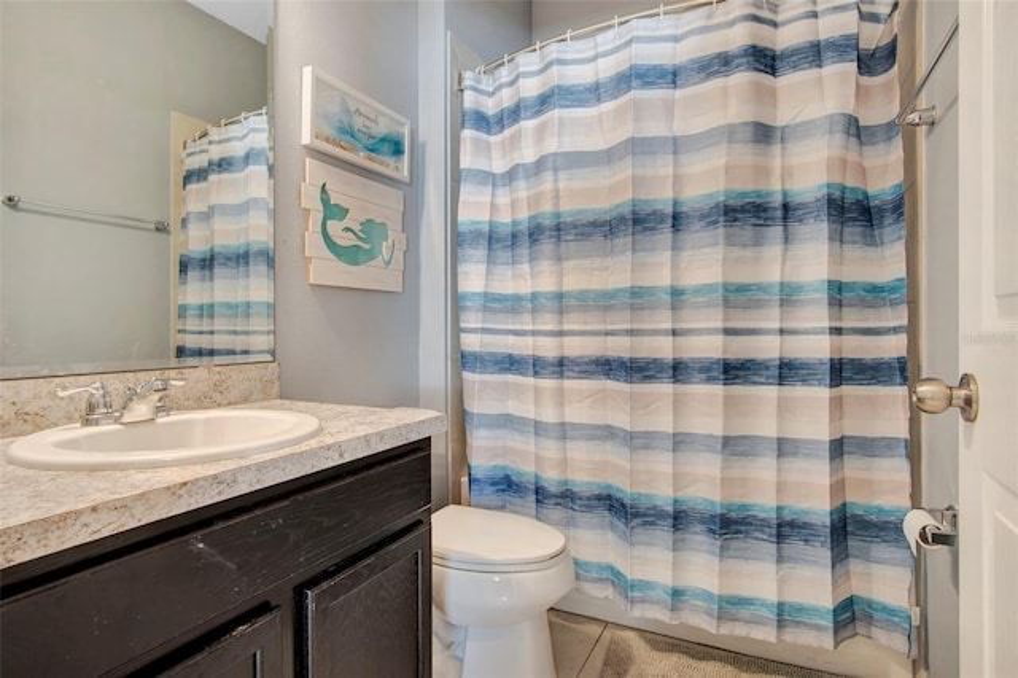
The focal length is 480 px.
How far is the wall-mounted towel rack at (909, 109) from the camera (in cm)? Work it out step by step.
Opposite edges: (958, 19), (897, 123)
Physical size ~ 29.9 cm
Size in the image = sqrt((958 - 897)**2 + (123 - 19)**2) = 121 px
Distance = focal length * physical size / size in the image = 480 * 29.9 / 121 = 118.6 cm
